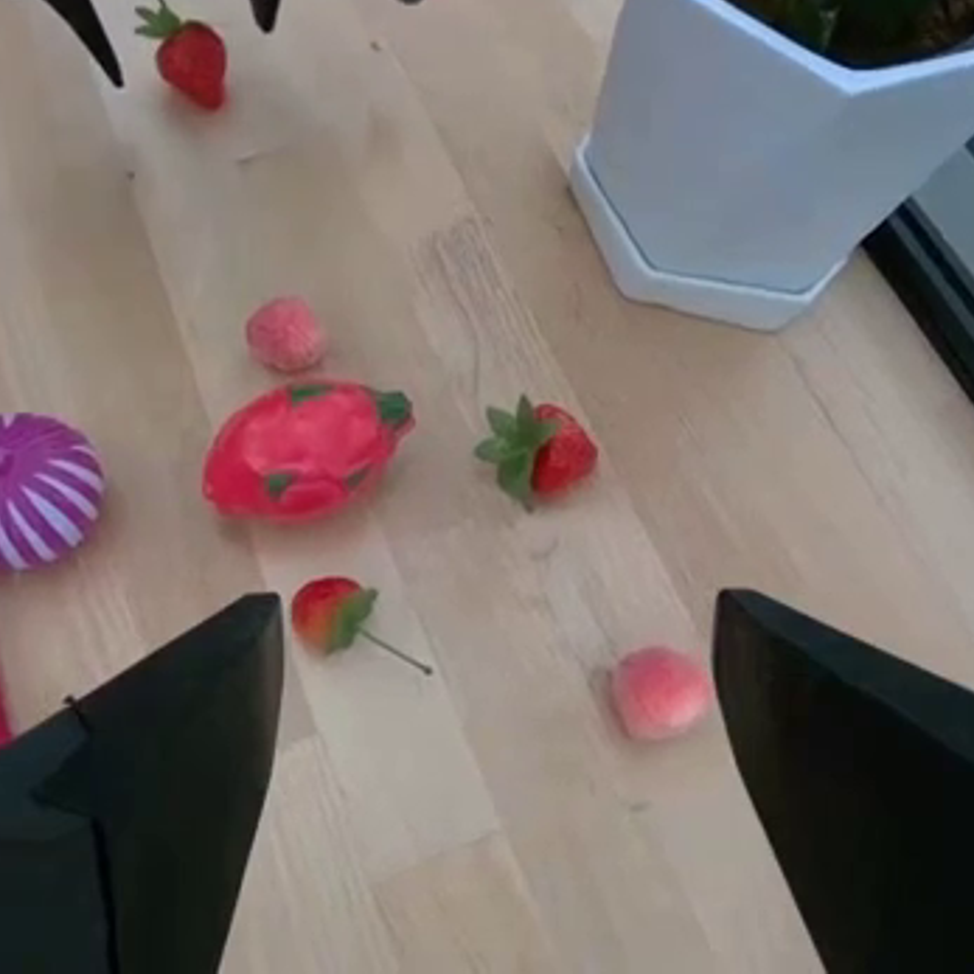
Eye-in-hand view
- Using the usual image convention with the origin at the top-left corner, which has a smaller row index: the pink ball at pixel 658,680 or the red fruit at pixel 537,444? Format: JSON
- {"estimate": "the red fruit"}
- With pixel columns counted from the left edge, is the centre column minus the purple-white striped ball at pixel 21,478's column negative or positive? Format: JSON
- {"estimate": "positive"}
- If this photo were mirrored horizontally, which would appear on the right, the purple-white striped ball at pixel 21,478 or the red fruit at pixel 537,444? Format: JSON
- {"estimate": "the purple-white striped ball"}
